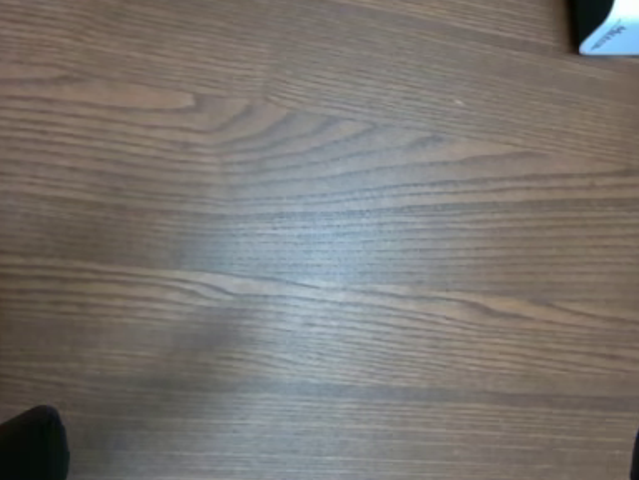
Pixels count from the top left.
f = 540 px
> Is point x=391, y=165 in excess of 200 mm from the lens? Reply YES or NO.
YES
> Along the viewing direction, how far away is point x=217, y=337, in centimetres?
37.2 cm
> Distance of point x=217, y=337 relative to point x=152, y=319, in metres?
0.044 m
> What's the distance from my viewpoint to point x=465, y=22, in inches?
16.9 in
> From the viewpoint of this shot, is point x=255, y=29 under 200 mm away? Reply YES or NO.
NO
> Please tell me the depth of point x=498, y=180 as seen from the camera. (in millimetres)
424 mm
